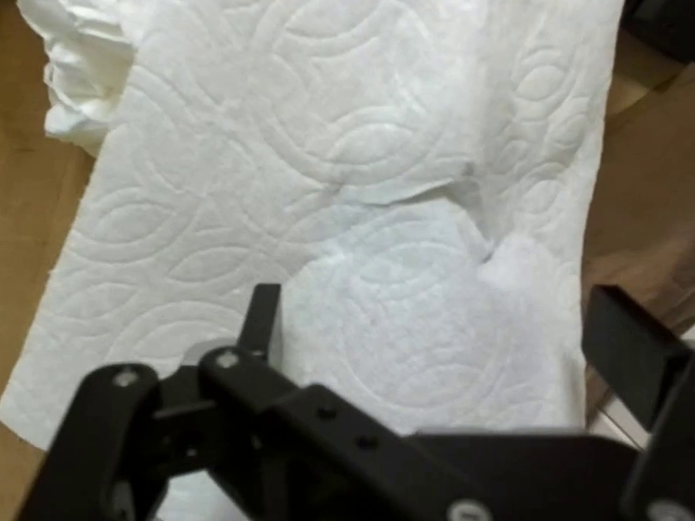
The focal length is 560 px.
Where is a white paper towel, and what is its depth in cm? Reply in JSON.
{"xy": [354, 145], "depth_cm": 15.5}
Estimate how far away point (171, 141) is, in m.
0.156
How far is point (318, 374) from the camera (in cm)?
15.8
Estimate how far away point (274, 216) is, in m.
0.160
